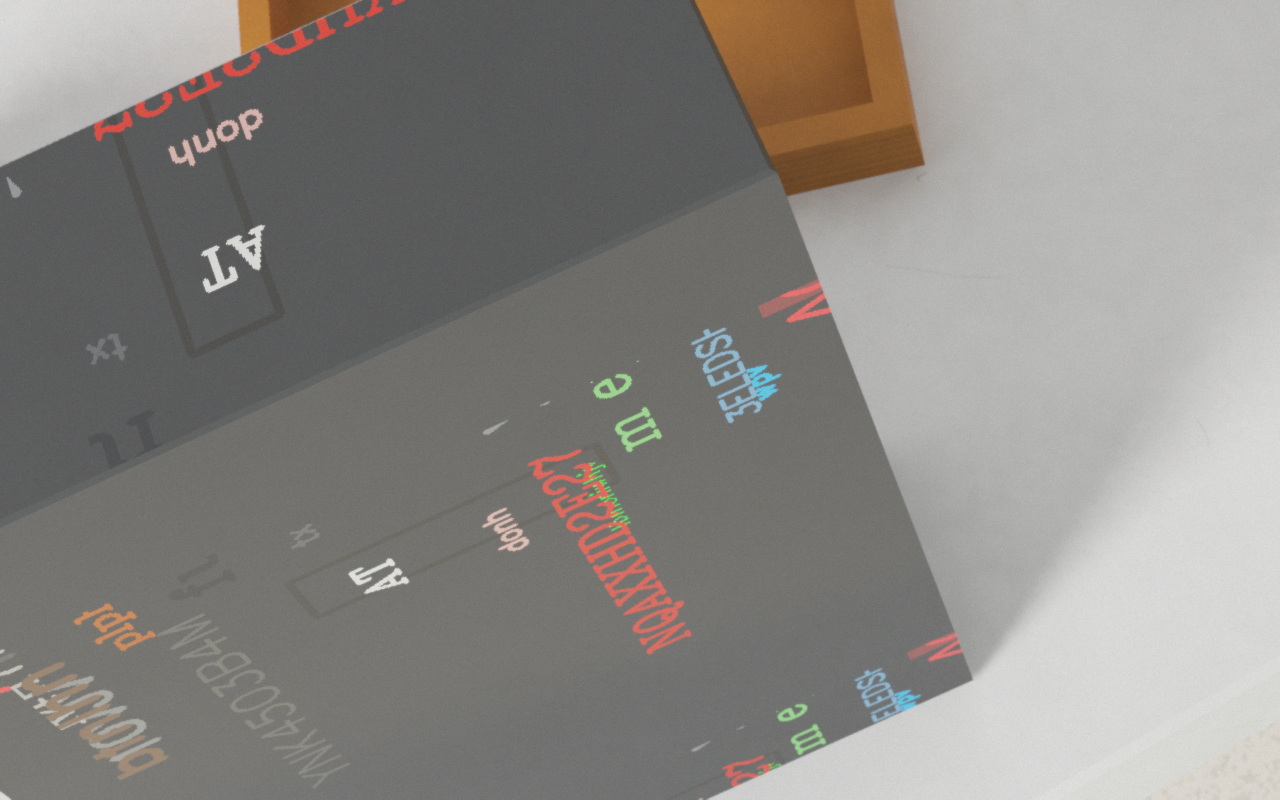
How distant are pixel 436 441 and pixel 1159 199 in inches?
9.50

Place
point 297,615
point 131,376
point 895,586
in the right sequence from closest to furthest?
point 131,376
point 297,615
point 895,586

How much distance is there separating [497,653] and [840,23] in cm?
21.6

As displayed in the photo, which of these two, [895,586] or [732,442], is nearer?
[732,442]

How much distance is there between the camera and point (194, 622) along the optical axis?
47.0 centimetres

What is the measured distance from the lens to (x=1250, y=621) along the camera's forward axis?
593mm

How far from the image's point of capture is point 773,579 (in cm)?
53.1

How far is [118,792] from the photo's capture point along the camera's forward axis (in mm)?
509

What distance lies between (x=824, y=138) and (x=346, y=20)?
210 millimetres

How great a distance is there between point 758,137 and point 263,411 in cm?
8.1

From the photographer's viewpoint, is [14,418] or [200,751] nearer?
[14,418]

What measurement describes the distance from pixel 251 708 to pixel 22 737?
0.130 feet

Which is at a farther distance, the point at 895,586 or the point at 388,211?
the point at 895,586

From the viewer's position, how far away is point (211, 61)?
0.72 m

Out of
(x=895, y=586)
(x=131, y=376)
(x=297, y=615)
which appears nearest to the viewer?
(x=131, y=376)

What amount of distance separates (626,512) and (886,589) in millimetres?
78

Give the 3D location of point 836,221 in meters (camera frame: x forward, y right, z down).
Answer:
(0.656, 0.043, -0.039)

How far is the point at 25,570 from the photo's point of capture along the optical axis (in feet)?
1.44

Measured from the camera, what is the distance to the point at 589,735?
0.56 m

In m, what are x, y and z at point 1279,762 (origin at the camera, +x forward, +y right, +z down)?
(1.517, 0.325, 0.184)

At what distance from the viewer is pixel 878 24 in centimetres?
65.4

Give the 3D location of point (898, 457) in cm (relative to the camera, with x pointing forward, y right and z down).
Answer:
(62.7, 5.4, 1.2)

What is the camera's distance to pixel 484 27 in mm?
445
